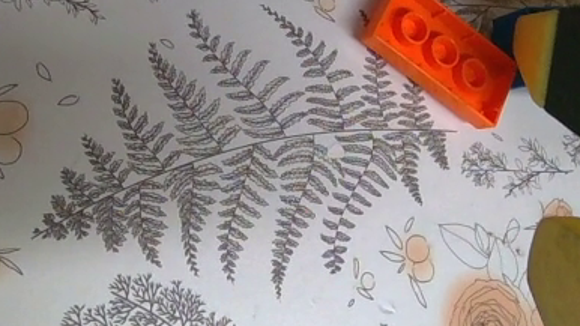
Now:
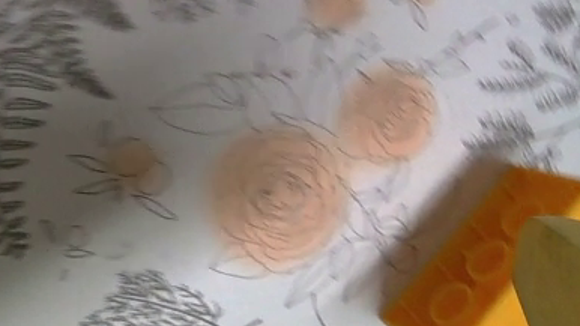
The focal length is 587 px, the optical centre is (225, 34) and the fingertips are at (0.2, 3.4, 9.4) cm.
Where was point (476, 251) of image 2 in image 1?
out of view
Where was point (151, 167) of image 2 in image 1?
[425, 262]
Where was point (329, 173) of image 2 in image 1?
out of view
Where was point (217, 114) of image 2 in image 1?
[471, 252]
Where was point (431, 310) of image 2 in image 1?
out of view
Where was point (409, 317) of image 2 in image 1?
out of view
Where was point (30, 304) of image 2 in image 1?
[326, 310]
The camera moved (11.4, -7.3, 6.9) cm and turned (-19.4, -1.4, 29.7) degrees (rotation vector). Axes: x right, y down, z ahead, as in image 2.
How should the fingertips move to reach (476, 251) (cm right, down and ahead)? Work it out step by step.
In image 1: out of view, so can't triangulate
Depth ~ 16.4 cm
Right of the camera = (x - centre x) * depth / focal length = (476 - 225) * 16.4 / 587 = 7.0 cm
Down from the camera = (y - centre y) * depth / focal length = (251 - 34) * 16.4 / 587 = 6.1 cm
From the fingertips = (right, down, depth) - fingertips = (7.0, 6.1, 16.4) - (0.2, 3.4, 9.4) = (6.8, 2.7, 7.0) cm
Between the fingers? no
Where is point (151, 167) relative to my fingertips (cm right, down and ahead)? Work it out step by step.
In image 1: (425, 262)
Lens distortion: small
With the camera's turn undone = (425, 262) rotated by (19.4, 1.4, -29.7) degrees = (467, -64)
Shift in x = 467 - 151 = 316 px
Pixels from centre = 467 - 225 = 242 px
Depth = (focal length * move right - pixels from centre * move ahead) / shift = (587 * 11.4 - 242 * 6.9) / 316 = (6691.8 - 1669.8) / 316 = 5022 / 316 = 15.9 cm
Right of the camera = (x - centre x) * depth / focal length = (151 - 225) * 15.9 / 587 = -2.0 cm
Down from the camera = (y - centre y) * depth / focal length = (167 - 34) * 15.9 / 587 = 3.6 cm
From the fingertips = (right, down, depth) - fingertips = (-2.0, 3.6, 15.9) - (0.2, 3.4, 9.4) = (-2.2, 0.2, 6.5) cm
Between the fingers? no
